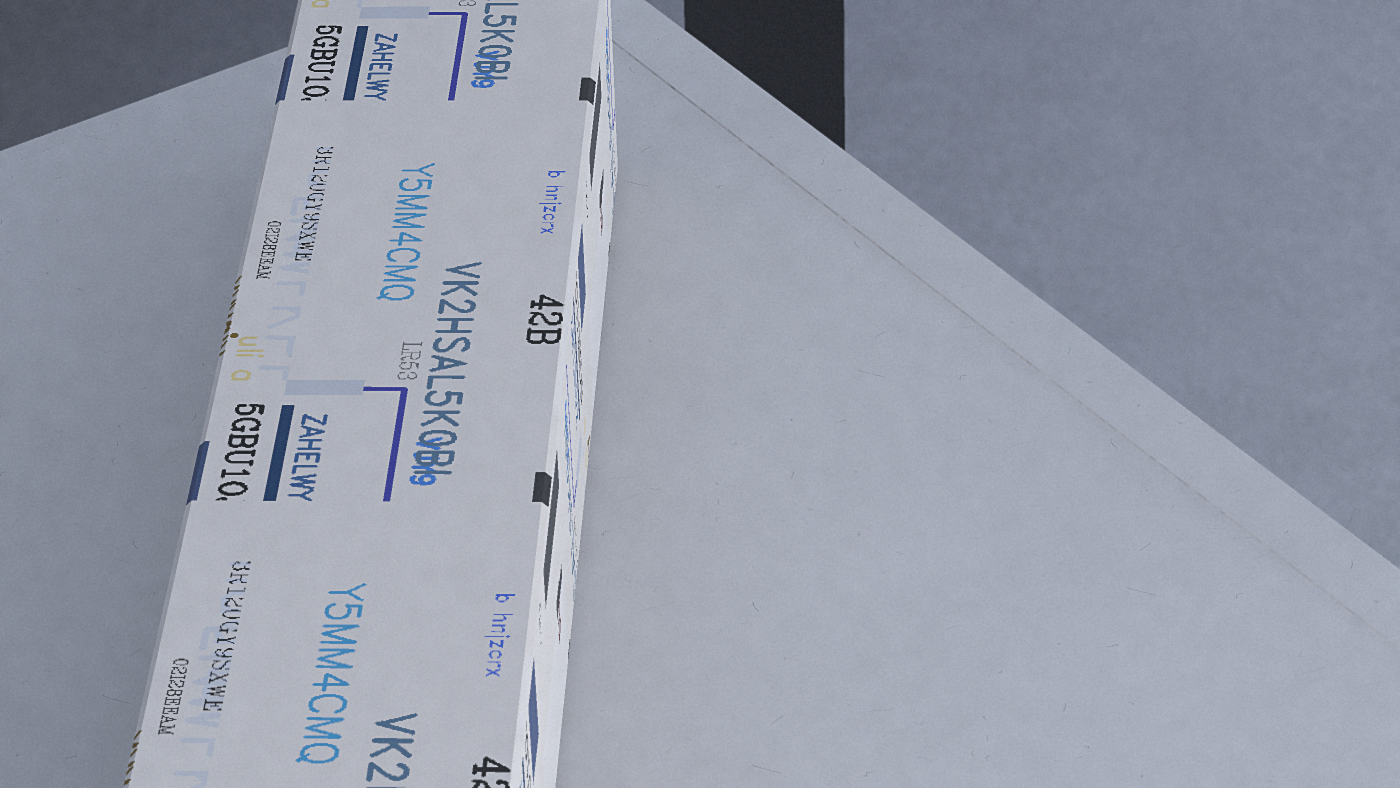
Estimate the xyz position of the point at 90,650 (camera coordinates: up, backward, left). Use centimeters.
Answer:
(-3.4, -56.2, 8.0)

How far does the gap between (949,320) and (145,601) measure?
0.13 m

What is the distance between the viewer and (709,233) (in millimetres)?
637

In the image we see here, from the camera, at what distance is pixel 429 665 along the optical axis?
1.641 ft

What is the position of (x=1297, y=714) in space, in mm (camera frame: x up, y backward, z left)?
(-41, -546, -76)

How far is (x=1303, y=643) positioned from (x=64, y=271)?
19.5 centimetres

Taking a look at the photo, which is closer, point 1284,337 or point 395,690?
point 395,690

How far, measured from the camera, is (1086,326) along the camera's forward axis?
255.8cm

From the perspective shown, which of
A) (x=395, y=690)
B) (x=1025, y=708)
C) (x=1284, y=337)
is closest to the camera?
(x=395, y=690)

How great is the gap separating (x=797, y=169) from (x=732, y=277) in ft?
0.10

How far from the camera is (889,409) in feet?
1.97

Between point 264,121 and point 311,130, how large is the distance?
0.07 m

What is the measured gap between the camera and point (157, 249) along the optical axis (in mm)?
637

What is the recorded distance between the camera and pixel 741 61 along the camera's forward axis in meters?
2.03

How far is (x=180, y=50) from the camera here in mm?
2837

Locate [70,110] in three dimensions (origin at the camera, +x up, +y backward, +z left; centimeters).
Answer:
(18.5, -278.0, 41.0)

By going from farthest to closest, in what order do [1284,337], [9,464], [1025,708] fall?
[1284,337] → [9,464] → [1025,708]

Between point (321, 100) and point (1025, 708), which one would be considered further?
point (321, 100)

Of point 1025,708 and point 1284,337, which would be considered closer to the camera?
point 1025,708

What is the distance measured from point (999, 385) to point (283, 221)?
0.344 ft

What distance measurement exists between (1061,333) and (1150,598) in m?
0.06

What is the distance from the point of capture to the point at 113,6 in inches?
113.55

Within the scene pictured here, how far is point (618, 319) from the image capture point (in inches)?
24.40
